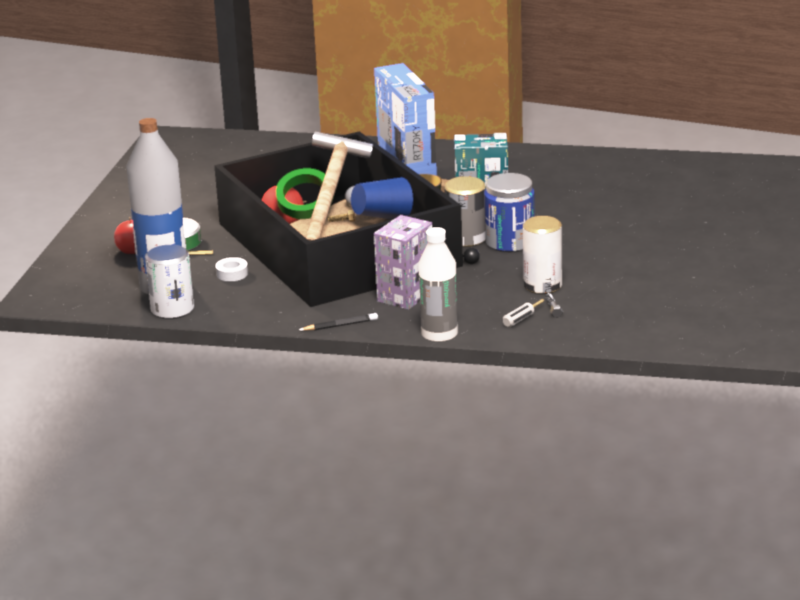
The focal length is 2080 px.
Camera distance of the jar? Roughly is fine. It's 3.7 m away.
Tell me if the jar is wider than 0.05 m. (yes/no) yes
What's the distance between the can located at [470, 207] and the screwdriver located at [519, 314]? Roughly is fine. Looks like 0.3 m.
